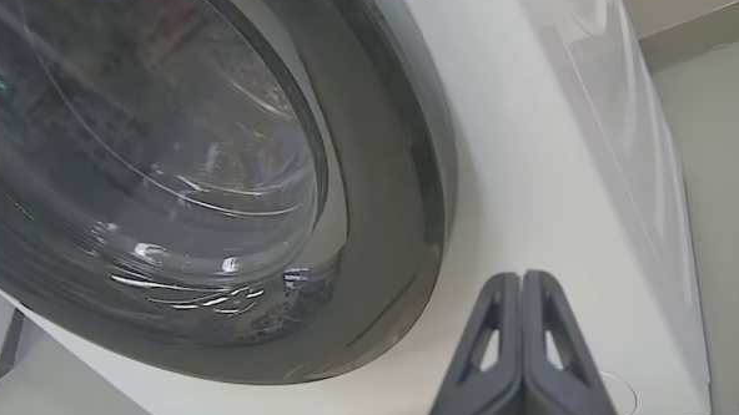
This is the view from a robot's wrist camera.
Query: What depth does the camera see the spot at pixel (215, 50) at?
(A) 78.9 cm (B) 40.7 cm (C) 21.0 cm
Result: B
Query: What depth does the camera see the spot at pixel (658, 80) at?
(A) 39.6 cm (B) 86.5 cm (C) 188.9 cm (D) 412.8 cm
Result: B
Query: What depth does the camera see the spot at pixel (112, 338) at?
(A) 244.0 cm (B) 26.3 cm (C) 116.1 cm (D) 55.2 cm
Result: D
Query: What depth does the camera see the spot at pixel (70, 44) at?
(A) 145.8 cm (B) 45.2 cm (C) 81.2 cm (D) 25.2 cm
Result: B
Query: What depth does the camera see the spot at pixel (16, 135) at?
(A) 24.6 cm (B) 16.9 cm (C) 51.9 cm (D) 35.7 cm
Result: C
